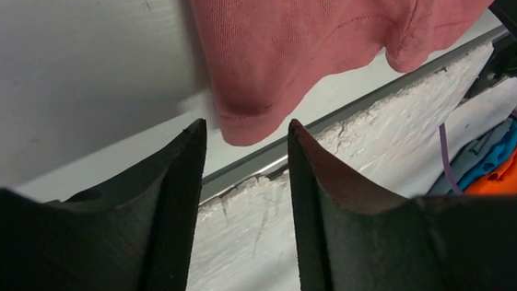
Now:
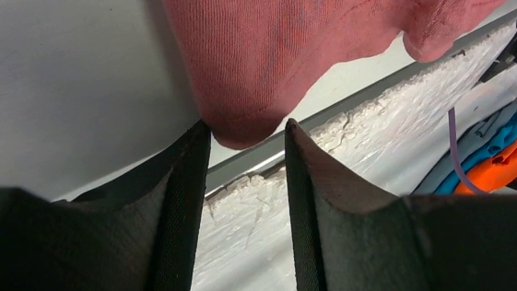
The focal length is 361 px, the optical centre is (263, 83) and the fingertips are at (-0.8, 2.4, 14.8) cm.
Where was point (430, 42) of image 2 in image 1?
[404, 53]
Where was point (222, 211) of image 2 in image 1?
[233, 209]
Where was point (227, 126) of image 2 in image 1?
[238, 124]
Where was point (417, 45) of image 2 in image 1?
[393, 56]
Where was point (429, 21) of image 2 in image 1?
[401, 35]
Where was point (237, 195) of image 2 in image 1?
[246, 194]
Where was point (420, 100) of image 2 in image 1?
[409, 113]
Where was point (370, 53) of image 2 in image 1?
[357, 65]
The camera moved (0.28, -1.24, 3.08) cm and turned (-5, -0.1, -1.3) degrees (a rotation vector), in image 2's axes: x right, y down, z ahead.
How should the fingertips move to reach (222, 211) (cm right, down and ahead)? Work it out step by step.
Match in image 1: (233, 209)
Lens distortion: small
Without the rotation = (233, 209) rotated by (5, 0.1, 1.3) degrees = (232, 174)
Parallax in y = 174 - 211 = -37 px
Pixels from centre = 174 - 83 = 91 px
Depth = (focal length × move down - pixels from centre × move ahead) / parallax = (361 × (-1.24) - 91 × 3.08) / (-37) = (-447.64 - 280.28) / (-37) = -727.92 / (-37) = 19.7 cm
Right of the camera = (x - centre x) × depth / focal length = (222 - 263) × 19.7 / 361 = -2.2 cm
Down from the camera = (y - centre y) × depth / focal length = (211 - 83) × 19.7 / 361 = 7.0 cm
Offset = (right, down, depth) - fingertips = (-2.2, 7.0, 19.7) - (-0.8, 2.4, 14.8) = (-1.4, 4.6, 4.9) cm
Would closing now pinch that exact spot? no
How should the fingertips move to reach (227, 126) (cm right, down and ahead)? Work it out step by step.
Match in image 1: (238, 124)
Lens distortion: small
Without the rotation = (238, 124) rotated by (5, 0.1, 1.3) degrees = (238, 92)
Parallax in y = 92 - 126 = -34 px
Pixels from centre = 92 - 83 = 9 px
Depth = (focal length × move down - pixels from centre × move ahead) / parallax = (361 × (-1.24) - 9 × 3.08) / (-34) = (-447.64 - 27.72) / (-34) = -475.36 / (-34) = 14.0 cm
Right of the camera = (x - centre x) × depth / focal length = (227 - 263) × 14.0 / 361 = -1.4 cm
Down from the camera = (y - centre y) × depth / focal length = (126 - 83) × 14.0 / 361 = 1.7 cm
Offset = (right, down, depth) - fingertips = (-1.4, 1.7, 14.0) - (-0.8, 2.4, 14.8) = (-0.6, -0.7, -0.8) cm
Would closing now pinch that exact spot? maybe
